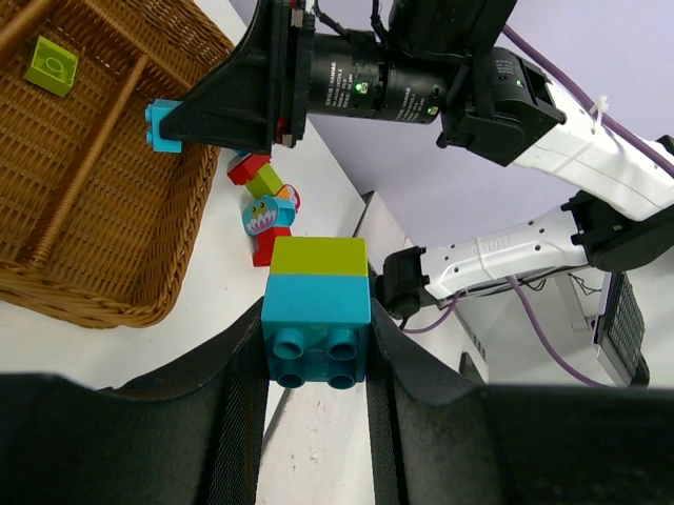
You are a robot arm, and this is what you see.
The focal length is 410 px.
The distance separating the motor housing located at (359, 83) and point (524, 400) is roughly 28.4 centimeters.
A straight line from point (663, 352) to point (514, 381) would be 37.9 centimeters long.
From point (52, 140) to point (380, 387) it is 39.7 centimeters.
The distance from the camera to point (223, 381) comes out to 7.9 centimeters.
The depth of the motor housing located at (359, 83) is 28.6 centimeters.
In terms of distance to the camera, between point (52, 140) and point (380, 387) the larger belongs to point (52, 140).
Between point (663, 352) and point (401, 274), the one closer to the camera is point (401, 274).
The range from the camera to point (524, 400) is 3.3 centimeters.
